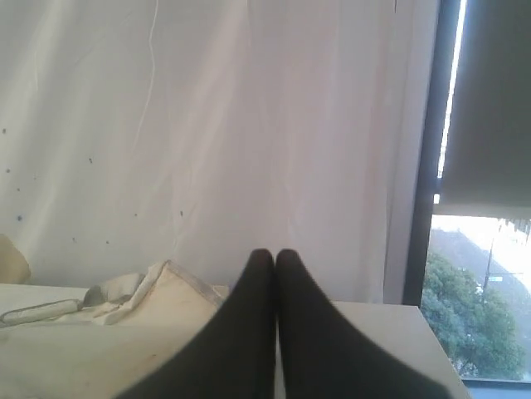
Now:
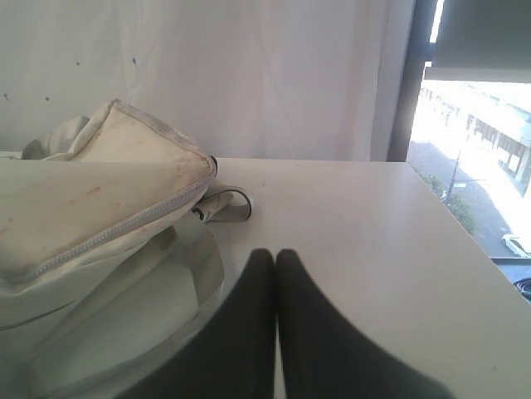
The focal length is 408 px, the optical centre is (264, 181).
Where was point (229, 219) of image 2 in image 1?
hidden
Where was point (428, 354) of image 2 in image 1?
out of view
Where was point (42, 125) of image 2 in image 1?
[100, 264]
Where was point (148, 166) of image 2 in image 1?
[193, 332]
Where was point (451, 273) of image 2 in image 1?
out of view
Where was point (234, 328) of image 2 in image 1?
on the gripper
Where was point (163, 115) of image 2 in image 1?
[201, 258]
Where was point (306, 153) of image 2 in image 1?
hidden
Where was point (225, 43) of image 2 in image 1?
[257, 203]
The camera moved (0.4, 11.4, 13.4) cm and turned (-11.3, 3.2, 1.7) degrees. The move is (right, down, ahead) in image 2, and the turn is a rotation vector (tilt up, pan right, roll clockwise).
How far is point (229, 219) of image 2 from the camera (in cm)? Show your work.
In image 1: hidden, so can't triangulate
Depth ≈ 56.5 cm
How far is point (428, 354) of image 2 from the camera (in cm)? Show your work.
In image 1: out of view, so can't triangulate
Depth ≈ 36.5 cm
